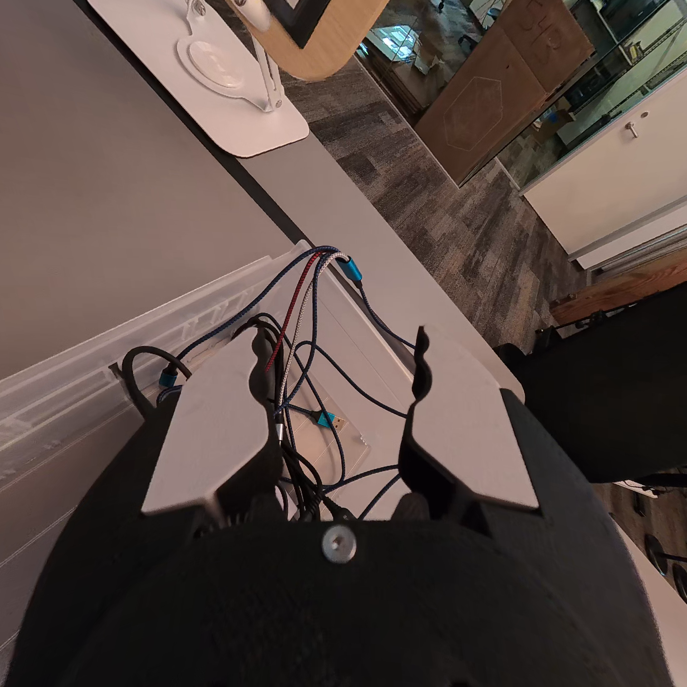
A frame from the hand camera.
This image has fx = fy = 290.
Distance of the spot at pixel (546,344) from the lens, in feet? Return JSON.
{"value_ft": 6.6}

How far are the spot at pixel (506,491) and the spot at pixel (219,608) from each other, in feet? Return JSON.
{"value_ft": 0.2}

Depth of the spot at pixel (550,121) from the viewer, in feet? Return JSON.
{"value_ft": 13.2}

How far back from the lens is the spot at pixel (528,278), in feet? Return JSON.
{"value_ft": 8.2}

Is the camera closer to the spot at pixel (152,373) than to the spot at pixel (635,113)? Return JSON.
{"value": true}

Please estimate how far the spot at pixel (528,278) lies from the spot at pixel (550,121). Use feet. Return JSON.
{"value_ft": 10.6}

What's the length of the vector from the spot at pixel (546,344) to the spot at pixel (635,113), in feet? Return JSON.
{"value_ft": 7.4}

